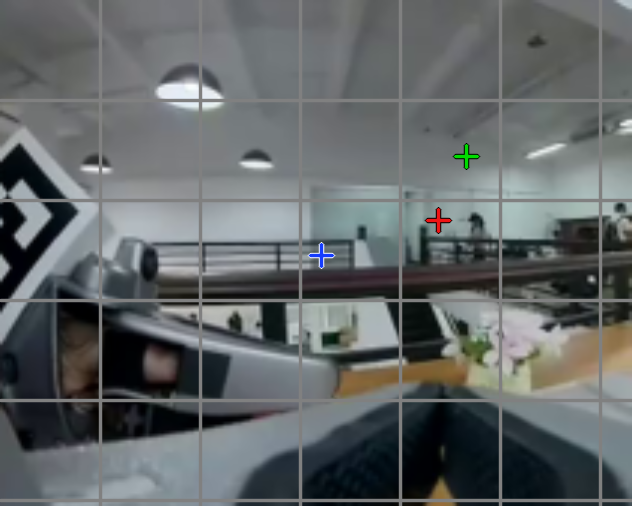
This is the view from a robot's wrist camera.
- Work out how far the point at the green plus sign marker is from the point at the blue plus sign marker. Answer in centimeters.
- roughly 319 centimetres
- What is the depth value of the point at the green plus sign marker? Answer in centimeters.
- roughly 532 centimetres
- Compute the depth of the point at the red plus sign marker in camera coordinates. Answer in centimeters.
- roughly 542 centimetres
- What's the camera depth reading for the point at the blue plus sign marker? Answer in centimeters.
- roughly 560 centimetres
